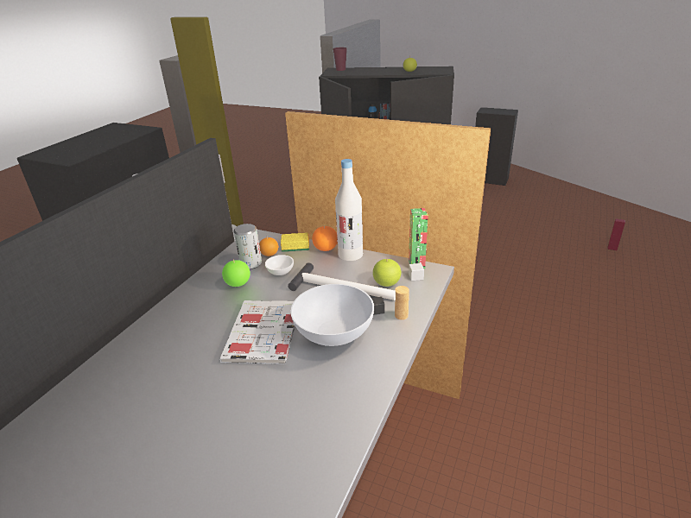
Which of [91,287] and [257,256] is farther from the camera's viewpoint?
[257,256]

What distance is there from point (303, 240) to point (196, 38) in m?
1.330

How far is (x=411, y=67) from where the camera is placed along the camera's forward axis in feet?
8.291

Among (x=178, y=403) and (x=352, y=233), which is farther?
(x=352, y=233)

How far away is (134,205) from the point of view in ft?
4.306

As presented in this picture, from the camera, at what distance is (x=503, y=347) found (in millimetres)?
2392

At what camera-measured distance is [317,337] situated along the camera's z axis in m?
1.093

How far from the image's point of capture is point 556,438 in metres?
1.940

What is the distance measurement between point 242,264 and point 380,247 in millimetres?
684

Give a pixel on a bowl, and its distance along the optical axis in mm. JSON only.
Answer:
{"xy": [279, 264], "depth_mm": 1459}

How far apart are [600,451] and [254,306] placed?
4.886ft

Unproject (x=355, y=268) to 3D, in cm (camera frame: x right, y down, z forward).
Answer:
(2.9, 2.7, 144.1)

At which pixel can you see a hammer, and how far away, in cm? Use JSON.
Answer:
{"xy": [323, 280], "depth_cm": 135.5}

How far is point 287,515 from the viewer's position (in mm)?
810

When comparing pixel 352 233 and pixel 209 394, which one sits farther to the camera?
pixel 352 233

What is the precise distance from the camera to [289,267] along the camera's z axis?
140.2 centimetres

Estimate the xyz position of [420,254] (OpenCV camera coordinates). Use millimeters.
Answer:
(212, -13, 1394)

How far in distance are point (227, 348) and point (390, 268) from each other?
467 mm

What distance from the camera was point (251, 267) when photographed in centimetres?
145.3

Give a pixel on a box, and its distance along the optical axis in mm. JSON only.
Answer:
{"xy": [418, 236], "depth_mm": 1364}
